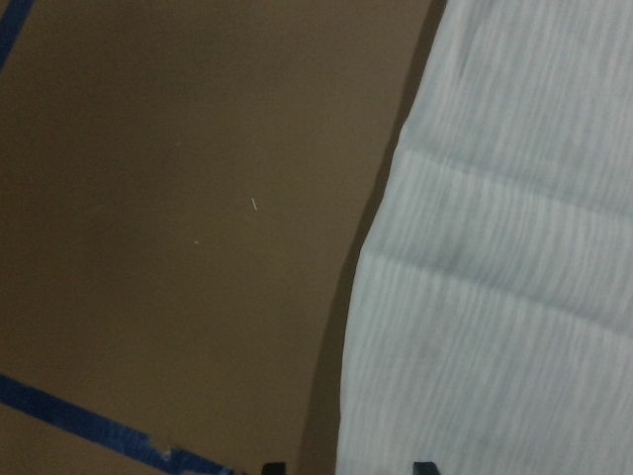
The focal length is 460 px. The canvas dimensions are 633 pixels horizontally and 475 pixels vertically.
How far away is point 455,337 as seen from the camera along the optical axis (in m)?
0.17

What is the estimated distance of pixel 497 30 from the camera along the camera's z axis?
0.18 m

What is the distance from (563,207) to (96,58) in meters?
0.19

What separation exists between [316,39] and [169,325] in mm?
126

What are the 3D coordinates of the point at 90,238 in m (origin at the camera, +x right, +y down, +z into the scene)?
(-0.088, -0.001, 0.178)

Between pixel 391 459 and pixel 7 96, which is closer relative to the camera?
pixel 391 459

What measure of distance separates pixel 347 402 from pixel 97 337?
9.7 centimetres

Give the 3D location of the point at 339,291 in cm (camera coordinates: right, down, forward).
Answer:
(0.9, 1.9, 17.3)

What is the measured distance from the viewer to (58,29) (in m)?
0.19

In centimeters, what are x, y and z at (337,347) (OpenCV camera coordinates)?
(0.8, 4.0, 17.1)

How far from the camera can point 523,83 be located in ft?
0.58

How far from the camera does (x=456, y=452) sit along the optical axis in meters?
0.16

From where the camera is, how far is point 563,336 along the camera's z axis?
0.17 m

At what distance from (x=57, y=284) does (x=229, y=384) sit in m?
0.08

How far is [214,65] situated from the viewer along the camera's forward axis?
18.5 centimetres

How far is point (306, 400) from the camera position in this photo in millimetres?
170

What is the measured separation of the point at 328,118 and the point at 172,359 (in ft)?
0.36

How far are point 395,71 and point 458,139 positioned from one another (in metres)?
0.04

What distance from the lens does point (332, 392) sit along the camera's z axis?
170 millimetres
